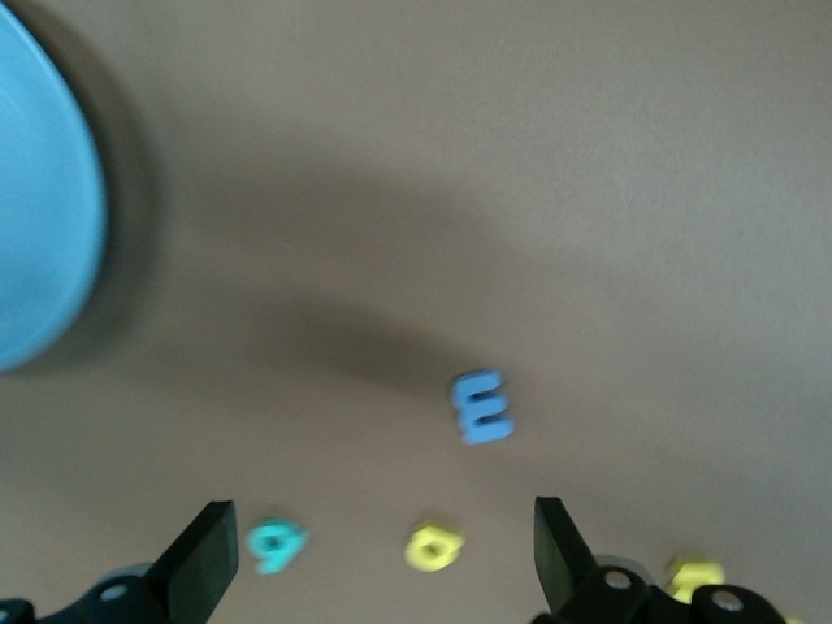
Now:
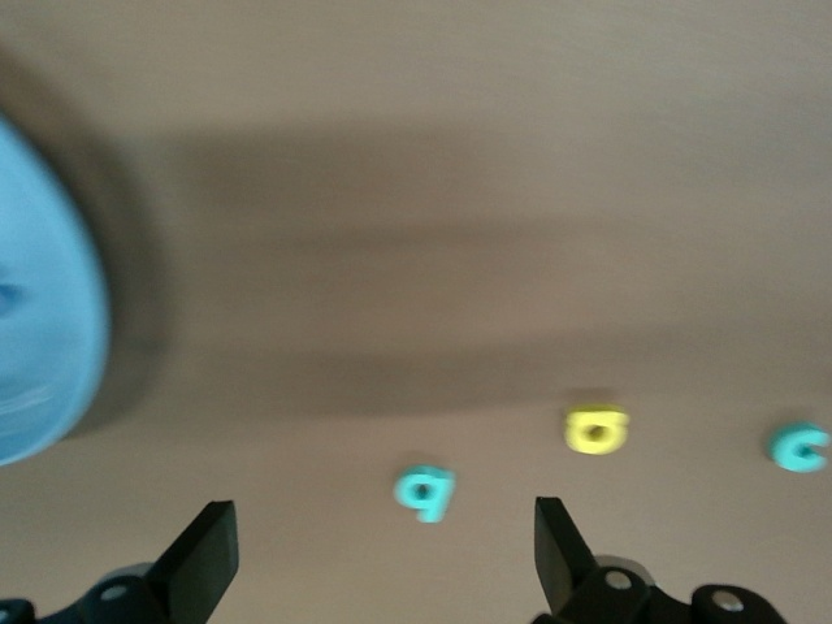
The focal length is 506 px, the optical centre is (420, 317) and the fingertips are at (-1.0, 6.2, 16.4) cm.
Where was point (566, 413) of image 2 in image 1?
[415, 529]
